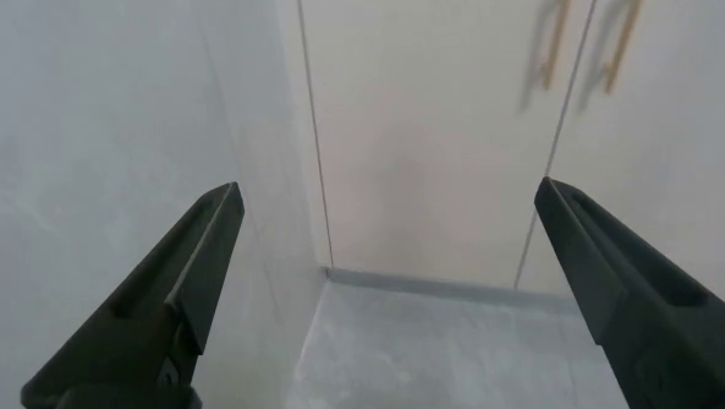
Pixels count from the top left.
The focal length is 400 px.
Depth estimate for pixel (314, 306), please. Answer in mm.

Somewhere near 830 mm.

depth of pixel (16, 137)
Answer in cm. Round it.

Approximately 25 cm.

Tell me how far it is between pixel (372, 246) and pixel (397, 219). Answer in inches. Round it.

The distance is about 3 in.

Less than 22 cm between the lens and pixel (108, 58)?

no

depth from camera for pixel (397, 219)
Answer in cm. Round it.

That's 72 cm.

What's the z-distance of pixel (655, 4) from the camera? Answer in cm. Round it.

Close to 46 cm.

